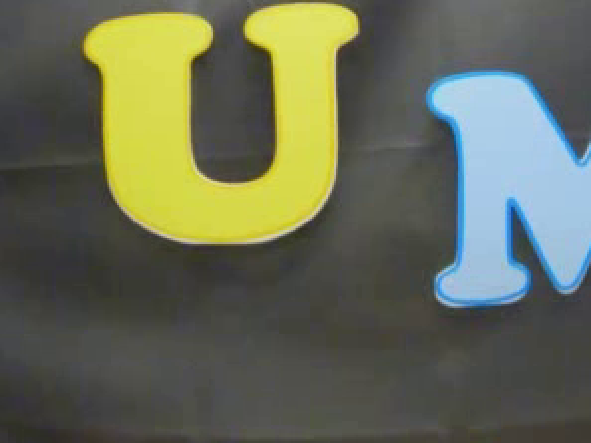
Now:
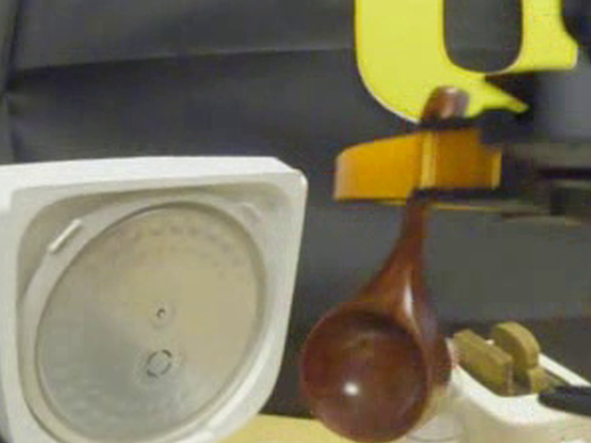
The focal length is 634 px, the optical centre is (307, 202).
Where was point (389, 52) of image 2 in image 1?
[135, 165]
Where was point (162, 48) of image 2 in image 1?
out of view
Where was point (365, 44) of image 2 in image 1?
[113, 158]
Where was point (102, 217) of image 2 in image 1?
out of view
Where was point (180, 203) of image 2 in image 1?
out of view
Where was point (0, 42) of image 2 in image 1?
out of view
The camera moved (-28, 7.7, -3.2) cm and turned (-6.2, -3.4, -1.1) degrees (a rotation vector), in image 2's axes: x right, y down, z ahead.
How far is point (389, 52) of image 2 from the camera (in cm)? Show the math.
Same point in image 1: (135, 165)
Lens distortion: too large to triangulate
Depth ≈ 81.3 cm
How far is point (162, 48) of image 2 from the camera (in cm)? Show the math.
Same point in image 1: out of view, so can't triangulate
Depth ≈ 85.6 cm
